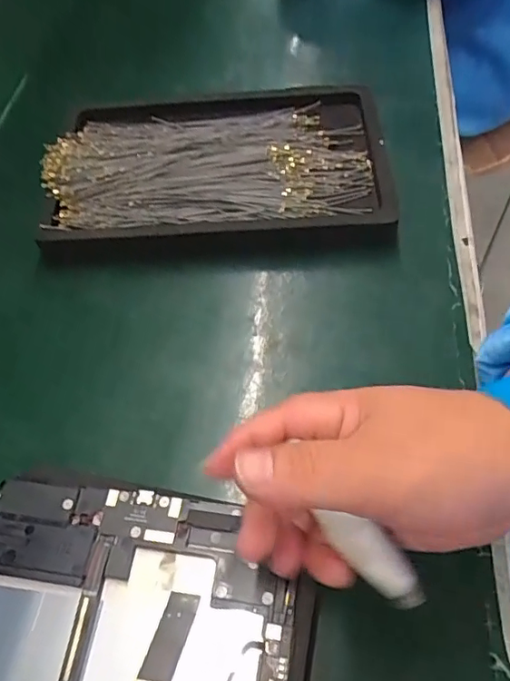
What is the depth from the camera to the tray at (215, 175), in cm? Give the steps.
Edge pixels: (40, 173), (388, 154)
Real span across the view ≈ 26.6 cm
Span in the image = √((388 − 40)² + (173 − 154)²) = 349 px
Focal length ≈ 540 px
Distance from the camera = focal length × real span / span in the image = 540 × 26.6 / 349 = 41.2 cm
